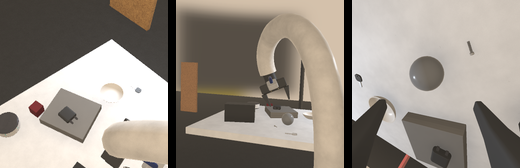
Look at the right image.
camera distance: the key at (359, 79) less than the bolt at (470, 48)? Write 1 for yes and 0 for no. 0
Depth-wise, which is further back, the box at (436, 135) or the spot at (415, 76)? the box at (436, 135)
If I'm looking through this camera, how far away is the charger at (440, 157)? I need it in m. ~0.276m
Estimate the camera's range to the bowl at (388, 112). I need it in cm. ~35.5cm
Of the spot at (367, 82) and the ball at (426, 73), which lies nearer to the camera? the ball at (426, 73)
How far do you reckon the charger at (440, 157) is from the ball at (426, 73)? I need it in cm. ~21.1cm
